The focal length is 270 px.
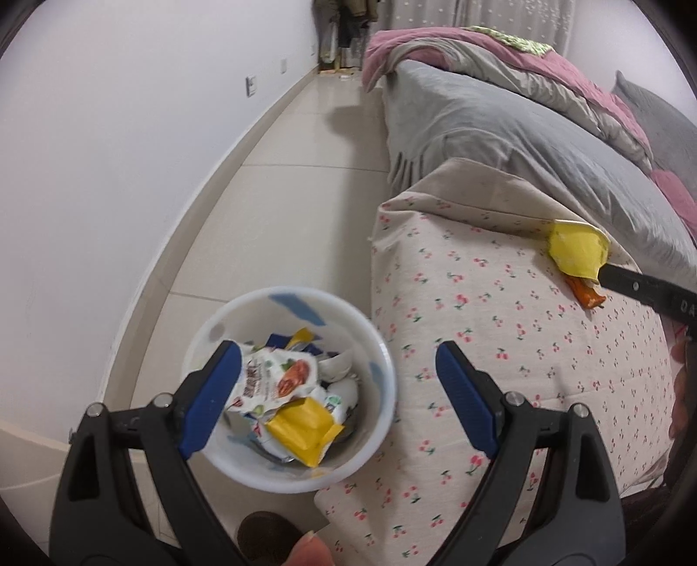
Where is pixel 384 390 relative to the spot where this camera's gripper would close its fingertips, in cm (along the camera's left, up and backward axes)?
(-3.8, -5.9, -6.9)

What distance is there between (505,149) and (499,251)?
0.401 feet

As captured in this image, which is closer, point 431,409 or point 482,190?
point 431,409

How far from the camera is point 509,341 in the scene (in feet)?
0.709

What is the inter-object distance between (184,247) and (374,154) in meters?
0.778

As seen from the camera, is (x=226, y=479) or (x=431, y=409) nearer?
(x=431, y=409)

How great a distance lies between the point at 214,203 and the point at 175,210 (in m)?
0.194

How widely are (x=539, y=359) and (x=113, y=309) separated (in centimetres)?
70.1

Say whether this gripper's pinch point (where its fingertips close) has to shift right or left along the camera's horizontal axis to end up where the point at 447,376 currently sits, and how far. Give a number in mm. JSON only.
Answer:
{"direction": "right", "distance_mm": 44}

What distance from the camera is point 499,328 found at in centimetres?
22.4

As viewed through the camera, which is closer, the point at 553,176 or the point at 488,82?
the point at 553,176

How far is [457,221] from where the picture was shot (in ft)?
1.000

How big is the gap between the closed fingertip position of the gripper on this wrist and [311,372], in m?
0.129

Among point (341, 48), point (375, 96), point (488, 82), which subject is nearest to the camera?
point (488, 82)

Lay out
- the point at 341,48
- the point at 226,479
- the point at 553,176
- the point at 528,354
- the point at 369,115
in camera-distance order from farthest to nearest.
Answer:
the point at 341,48 → the point at 369,115 → the point at 226,479 → the point at 553,176 → the point at 528,354

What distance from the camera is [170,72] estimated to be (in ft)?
1.383

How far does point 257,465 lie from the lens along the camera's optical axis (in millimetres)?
193

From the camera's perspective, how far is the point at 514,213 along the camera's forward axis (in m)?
0.272

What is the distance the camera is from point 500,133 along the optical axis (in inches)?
9.44

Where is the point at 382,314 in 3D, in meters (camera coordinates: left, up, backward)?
(-0.049, -0.045, -0.291)

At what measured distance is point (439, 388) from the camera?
193 mm

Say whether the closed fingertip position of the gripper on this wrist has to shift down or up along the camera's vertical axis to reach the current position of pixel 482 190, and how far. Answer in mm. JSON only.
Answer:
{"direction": "up", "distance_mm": 129}

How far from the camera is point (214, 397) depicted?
0.080 m

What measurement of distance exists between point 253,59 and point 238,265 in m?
0.893

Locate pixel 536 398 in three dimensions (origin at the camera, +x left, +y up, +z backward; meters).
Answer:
(-0.188, -0.118, -0.182)

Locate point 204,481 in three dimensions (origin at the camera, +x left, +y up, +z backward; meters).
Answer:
(0.258, -0.402, -0.351)

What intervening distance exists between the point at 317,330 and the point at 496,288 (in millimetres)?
204
